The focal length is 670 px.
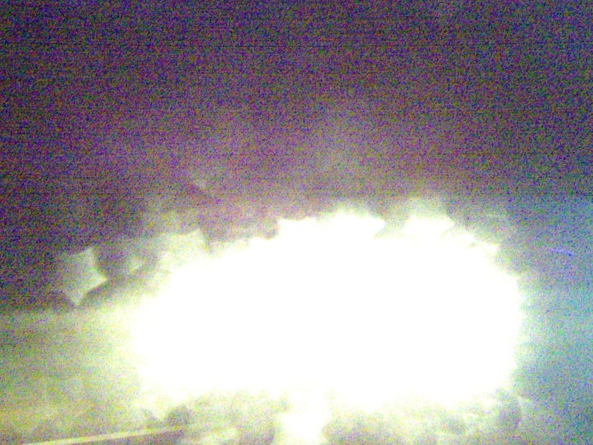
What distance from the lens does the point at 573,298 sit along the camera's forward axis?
476 centimetres

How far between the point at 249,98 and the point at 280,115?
212cm

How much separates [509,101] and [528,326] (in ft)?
45.3

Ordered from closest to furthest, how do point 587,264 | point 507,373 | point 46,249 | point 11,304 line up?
1. point 507,373
2. point 587,264
3. point 11,304
4. point 46,249

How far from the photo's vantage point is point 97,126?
41.0 ft

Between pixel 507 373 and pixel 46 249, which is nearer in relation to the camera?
pixel 507 373

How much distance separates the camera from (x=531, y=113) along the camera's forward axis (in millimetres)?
21326

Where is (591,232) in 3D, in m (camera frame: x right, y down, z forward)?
(2.25, 0.07, 5.20)

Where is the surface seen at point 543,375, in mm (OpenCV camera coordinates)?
(1673, 995, 4570)

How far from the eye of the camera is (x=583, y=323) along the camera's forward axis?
190 inches

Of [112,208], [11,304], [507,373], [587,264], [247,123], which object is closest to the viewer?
[507,373]

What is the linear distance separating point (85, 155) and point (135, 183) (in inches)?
40.3

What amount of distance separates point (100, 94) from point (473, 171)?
31.9 ft

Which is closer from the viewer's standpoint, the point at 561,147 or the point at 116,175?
the point at 116,175

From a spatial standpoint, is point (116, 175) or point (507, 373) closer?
point (507, 373)

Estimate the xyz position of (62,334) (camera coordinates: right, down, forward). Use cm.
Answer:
(-288, 132, 822)

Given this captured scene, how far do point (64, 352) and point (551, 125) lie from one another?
41.3 ft

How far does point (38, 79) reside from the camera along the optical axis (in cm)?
1395

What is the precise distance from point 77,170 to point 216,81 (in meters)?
3.77

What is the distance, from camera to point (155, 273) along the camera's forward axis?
33.8ft

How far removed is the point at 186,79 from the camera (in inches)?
561

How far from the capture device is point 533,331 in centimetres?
459

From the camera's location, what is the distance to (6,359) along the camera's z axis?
24.9ft
